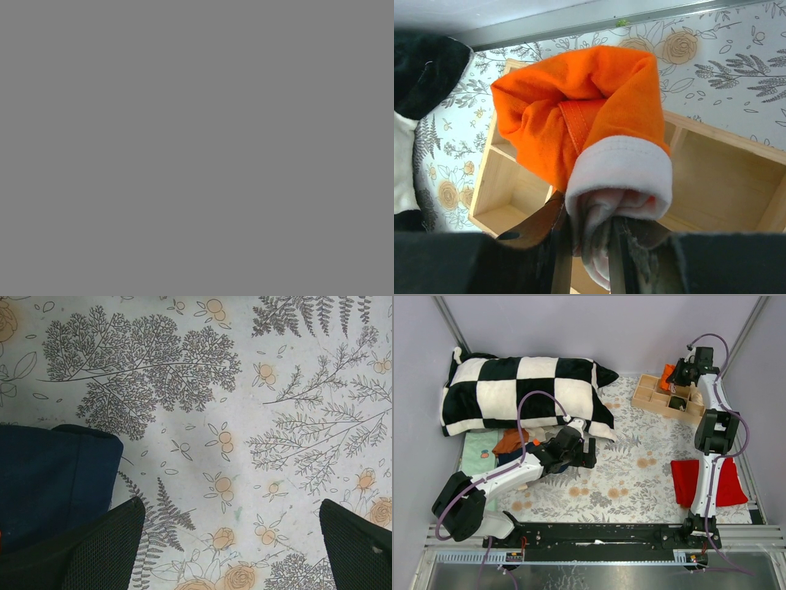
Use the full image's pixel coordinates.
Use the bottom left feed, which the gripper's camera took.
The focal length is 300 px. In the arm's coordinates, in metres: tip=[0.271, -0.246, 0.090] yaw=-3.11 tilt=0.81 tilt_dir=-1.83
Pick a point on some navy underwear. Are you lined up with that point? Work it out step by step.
Navy underwear: at (25, 476)
Going straight down, the gripper lands at: (203, 479)
Offset right in the picture: about -0.111 m
Offset up in the picture: about 0.010 m
Picture right, in the arm's axes = (cos(yaw), sin(yaw)) = (cos(-3.11), sin(-3.11)) = (-1.000, -0.032)
Picture up, in the arm's axes = (-sin(yaw), cos(yaw)) = (0.032, -1.000)
Move = offset right * picture right + offset up * picture up = -0.111 * (-1.000, -0.032) + 0.010 * (0.032, -1.000) = (0.111, -0.006) m
Target = tip + move = (0.271, -0.246) + (0.111, -0.006) = (0.382, -0.252) m
Distance to move = sqrt(0.111^2 + (-0.006)^2) = 0.111 m
Lined up (within 0.02 m)? 0.111 >= 0.02, so no
